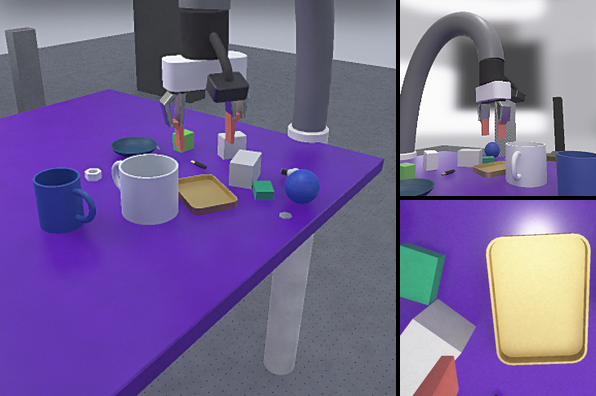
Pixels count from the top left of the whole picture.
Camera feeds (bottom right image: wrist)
> Which side would I find the block @ (423, 348) on relative to my fingers, left or right?
Left.
> Is the tray @ (540, 297) higher or lower than the gripper's aim point in the wrist camera, and by what distance?
Up 11mm.
> How far ahead of the fingertips, along the gripper's axis, is the block @ (423, 348)?
45mm.
> What is the forward (approach-axis) distance from the jaw tips to the tray @ (540, 297)?
86mm.
